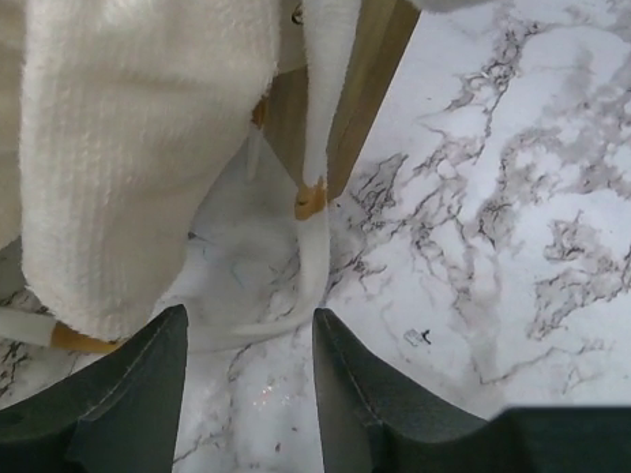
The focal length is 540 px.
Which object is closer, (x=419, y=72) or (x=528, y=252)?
(x=528, y=252)

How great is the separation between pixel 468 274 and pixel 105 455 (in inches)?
7.44

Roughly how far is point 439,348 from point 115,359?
0.484 ft

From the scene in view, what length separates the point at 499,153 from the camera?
0.902ft

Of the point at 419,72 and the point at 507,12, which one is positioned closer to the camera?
the point at 419,72

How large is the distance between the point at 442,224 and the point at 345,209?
0.147ft

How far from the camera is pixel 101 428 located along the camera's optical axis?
73mm

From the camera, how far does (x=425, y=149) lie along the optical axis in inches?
10.49

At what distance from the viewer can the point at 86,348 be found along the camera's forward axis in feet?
0.61

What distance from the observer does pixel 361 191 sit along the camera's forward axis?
0.25 metres

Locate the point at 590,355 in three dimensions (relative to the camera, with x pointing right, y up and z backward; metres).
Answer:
(0.115, -0.050, -0.230)

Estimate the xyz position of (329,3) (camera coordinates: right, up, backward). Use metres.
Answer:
(0.002, 0.045, -0.105)

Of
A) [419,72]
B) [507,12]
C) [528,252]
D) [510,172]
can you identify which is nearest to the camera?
[528,252]

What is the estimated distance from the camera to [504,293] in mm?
236

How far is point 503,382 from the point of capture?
216mm

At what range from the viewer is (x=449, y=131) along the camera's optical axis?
275mm

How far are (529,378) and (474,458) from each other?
196 mm

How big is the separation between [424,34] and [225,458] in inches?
9.70

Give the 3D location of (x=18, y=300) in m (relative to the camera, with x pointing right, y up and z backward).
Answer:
(-0.112, -0.024, -0.192)

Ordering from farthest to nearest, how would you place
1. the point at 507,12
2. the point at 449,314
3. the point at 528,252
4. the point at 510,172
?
1. the point at 507,12
2. the point at 510,172
3. the point at 528,252
4. the point at 449,314

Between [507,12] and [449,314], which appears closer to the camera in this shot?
[449,314]

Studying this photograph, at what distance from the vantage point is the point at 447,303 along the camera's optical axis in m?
0.23

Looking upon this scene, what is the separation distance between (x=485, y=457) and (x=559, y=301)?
220mm
